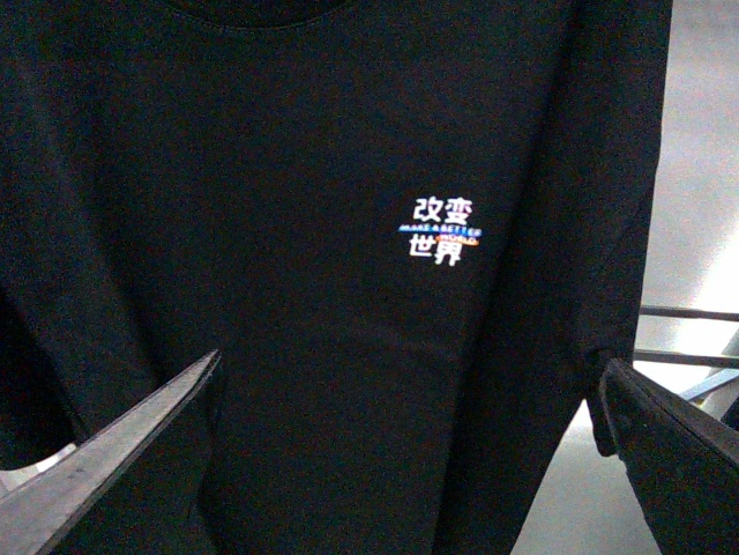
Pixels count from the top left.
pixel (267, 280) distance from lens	11.7 inches
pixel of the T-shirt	(288, 230)
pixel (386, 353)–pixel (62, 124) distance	9.4 inches
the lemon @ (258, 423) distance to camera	No lemon in this image
